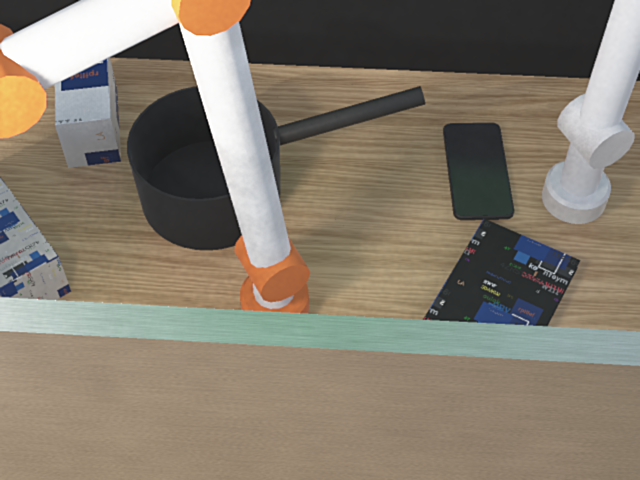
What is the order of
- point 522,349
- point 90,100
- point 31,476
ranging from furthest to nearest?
1. point 90,100
2. point 31,476
3. point 522,349

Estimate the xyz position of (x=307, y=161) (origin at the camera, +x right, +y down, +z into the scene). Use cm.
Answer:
(-1.5, -9.5, 125.6)

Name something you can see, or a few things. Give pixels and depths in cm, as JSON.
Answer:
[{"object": "phone", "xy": [477, 171], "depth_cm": 123.6}, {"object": "book", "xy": [504, 280], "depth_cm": 113.6}]

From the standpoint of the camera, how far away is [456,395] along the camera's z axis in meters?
0.554

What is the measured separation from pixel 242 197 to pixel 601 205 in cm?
46.5

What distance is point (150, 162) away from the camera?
4.040 ft

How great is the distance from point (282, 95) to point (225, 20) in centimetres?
58.6

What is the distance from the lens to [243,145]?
86.3 cm

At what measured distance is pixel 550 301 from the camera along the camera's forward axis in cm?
112.0

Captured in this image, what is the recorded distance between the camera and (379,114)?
1158 millimetres

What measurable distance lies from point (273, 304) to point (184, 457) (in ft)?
1.472

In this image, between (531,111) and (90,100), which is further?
(531,111)

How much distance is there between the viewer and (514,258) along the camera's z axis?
1154mm

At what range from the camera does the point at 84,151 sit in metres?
1.231

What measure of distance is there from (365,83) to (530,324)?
0.406 m

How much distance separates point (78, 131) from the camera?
1202 millimetres

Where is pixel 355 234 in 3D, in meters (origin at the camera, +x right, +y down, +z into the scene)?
(0.041, -0.006, 1.192)

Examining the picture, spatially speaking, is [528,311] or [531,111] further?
[531,111]
